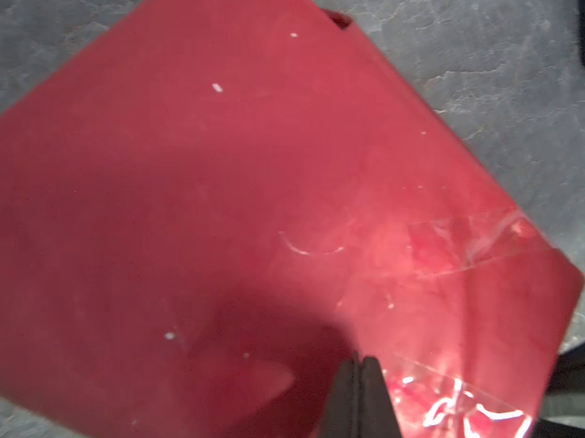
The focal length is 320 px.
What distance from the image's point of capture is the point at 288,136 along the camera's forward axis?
10.0 centimetres

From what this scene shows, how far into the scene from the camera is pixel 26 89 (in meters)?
0.163

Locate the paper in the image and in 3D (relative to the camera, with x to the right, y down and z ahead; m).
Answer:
(212,188), at (-0.022, -0.009, 0.097)

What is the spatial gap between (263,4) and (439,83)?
145 millimetres

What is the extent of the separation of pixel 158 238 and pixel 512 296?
4.81 inches

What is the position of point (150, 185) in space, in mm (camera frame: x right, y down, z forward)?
(-37, -9, 95)

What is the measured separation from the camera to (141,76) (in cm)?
9.6

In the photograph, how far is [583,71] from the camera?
0.217m

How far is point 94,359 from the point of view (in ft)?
0.299

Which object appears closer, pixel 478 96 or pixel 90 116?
pixel 90 116

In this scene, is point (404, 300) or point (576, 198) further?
point (576, 198)

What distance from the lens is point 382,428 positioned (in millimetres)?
67

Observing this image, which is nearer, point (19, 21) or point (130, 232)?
point (130, 232)

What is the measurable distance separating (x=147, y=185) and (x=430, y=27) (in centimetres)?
19.8

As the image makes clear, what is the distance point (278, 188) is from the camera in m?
0.100

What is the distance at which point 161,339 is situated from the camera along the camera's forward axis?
0.094 meters

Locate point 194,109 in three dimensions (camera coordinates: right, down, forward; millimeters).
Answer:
(-27, -30, 97)

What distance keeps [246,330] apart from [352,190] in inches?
1.97
